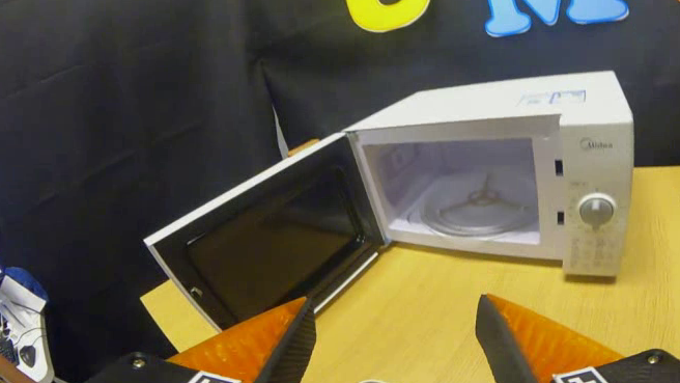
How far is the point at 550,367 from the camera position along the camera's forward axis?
0.075 metres

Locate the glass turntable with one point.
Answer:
(479, 206)

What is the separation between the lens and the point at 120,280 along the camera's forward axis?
37.15 inches

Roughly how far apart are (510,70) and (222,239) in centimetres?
72.5

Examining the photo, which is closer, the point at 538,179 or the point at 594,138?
the point at 594,138

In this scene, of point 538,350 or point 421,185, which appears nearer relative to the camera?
point 538,350

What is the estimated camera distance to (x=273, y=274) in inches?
16.85

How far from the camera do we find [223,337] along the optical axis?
11.1 cm

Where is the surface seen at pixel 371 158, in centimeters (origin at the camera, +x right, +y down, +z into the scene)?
(4.8, -5.9, 52.2)

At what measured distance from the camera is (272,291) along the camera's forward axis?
42.6cm

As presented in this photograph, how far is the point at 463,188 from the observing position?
56.9 cm

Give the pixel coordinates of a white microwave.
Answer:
(512,167)

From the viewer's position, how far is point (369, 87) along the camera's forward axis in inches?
38.28

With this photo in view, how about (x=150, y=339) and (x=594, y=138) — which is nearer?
(x=594, y=138)

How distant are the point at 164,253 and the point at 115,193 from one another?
84.1 cm

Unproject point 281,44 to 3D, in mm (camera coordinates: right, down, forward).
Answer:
(-235, -609, 1129)

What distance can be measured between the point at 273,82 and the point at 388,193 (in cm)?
91.0

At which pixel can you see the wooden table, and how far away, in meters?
(657,312), 0.235 meters

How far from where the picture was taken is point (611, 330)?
25.9 cm

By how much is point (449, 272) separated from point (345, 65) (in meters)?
0.802
